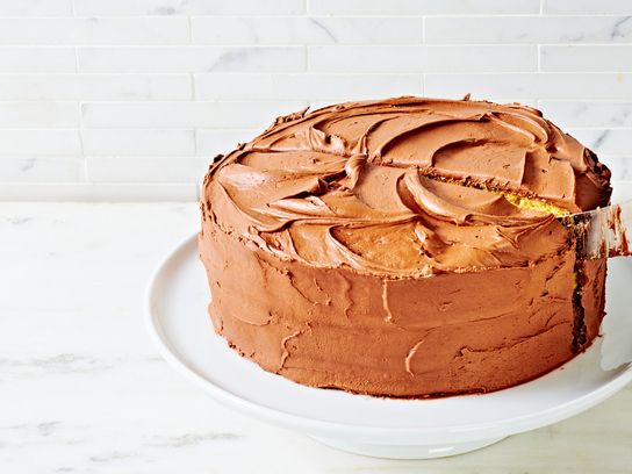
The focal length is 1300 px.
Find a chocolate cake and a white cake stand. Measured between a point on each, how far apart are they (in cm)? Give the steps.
Chocolate cake: pixel (403, 246), depth ≈ 71.4 cm
White cake stand: pixel (404, 415), depth ≈ 71.2 cm
Gap across the image ≈ 9.3 cm
Depth gap = 71.4 - 71.2 = 0.2 cm
Distance = √(gap across the image² + depth gap²) = √(9.3² + 0.2²) = 9.3 cm
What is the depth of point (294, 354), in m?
0.745
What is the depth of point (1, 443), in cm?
81.3
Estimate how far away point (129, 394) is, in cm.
86.7
